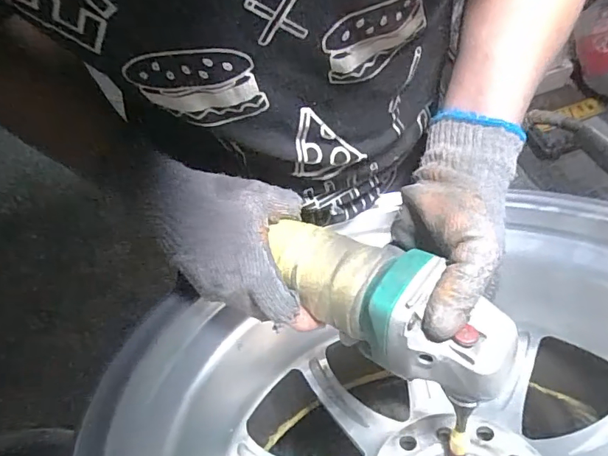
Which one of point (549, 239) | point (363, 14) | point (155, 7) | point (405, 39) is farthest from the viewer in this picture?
point (549, 239)

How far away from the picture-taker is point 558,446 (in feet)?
1.344

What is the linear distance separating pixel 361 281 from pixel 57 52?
29.7cm

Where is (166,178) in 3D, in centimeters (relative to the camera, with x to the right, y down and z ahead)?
(-9.8, -3.5, 34.6)

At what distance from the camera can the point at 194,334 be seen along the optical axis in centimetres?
40.6

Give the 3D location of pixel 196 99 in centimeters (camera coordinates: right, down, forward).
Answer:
(-6.9, -8.2, 30.8)

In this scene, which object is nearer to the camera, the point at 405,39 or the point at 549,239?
the point at 405,39

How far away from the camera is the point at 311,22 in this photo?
272 millimetres

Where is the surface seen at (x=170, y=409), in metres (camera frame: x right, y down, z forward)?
(-0.101, 0.137, 0.360)

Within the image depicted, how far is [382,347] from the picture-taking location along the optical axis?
0.306m

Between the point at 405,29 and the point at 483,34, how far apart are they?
0.087 metres

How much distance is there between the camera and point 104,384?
0.327 metres

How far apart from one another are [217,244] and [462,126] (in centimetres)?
19.7

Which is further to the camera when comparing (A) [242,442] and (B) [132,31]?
(A) [242,442]

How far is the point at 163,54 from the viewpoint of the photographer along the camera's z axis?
27.6 cm

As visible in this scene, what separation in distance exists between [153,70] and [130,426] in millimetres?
230

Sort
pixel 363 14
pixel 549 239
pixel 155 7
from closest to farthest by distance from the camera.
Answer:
pixel 155 7 < pixel 363 14 < pixel 549 239

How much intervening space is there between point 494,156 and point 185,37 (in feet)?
0.704

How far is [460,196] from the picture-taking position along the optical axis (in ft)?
1.032

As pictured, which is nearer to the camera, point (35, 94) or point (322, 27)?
point (322, 27)

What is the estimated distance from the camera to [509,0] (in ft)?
1.118

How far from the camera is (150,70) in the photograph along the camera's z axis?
0.287m

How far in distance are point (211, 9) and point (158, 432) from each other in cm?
27.9
